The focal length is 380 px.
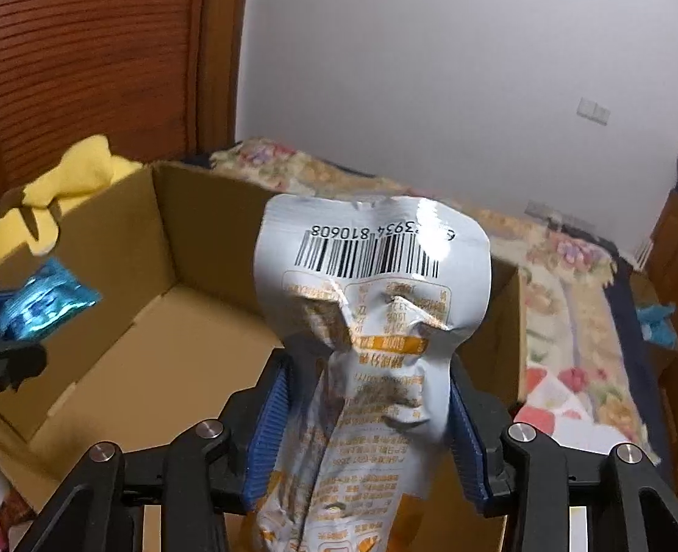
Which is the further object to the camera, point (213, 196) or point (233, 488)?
point (213, 196)

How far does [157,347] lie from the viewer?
29.0 centimetres

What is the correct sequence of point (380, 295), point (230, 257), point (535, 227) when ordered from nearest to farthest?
point (380, 295), point (230, 257), point (535, 227)

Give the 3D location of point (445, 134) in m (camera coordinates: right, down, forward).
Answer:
(0.534, -0.715, 1.756)

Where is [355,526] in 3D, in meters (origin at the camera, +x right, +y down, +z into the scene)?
(0.003, 0.065, 0.082)

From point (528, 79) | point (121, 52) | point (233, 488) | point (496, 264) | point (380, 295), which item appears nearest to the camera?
point (233, 488)

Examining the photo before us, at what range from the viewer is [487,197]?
185.1 cm

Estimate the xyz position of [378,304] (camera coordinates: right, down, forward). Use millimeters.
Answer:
(9, 7, 91)

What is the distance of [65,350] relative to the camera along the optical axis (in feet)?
0.767

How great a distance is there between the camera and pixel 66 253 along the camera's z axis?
223mm

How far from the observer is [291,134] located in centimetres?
208.7

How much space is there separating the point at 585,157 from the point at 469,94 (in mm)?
663

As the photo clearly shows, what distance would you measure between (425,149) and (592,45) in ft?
3.419

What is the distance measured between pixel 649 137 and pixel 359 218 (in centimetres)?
201.9

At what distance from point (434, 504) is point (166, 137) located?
1178 millimetres

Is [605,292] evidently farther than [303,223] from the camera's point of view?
Yes

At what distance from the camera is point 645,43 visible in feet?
3.414

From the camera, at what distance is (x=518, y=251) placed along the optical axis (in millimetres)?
1021

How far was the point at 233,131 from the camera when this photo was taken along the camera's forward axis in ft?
6.953

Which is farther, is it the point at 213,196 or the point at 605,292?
the point at 605,292

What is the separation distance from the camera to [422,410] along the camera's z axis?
8.6 cm

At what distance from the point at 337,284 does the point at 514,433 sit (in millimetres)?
57

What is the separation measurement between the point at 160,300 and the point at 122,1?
33.73 inches
